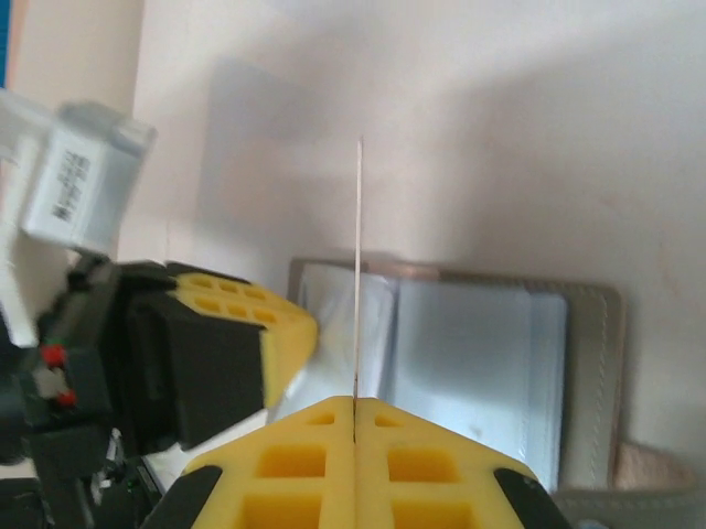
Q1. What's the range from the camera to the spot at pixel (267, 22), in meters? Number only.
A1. 0.280

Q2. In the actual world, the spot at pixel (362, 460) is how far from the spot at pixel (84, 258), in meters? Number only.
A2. 0.163

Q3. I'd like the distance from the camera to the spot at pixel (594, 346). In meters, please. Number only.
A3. 0.115

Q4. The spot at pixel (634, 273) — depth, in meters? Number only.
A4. 0.111

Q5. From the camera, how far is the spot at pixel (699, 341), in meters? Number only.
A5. 0.099

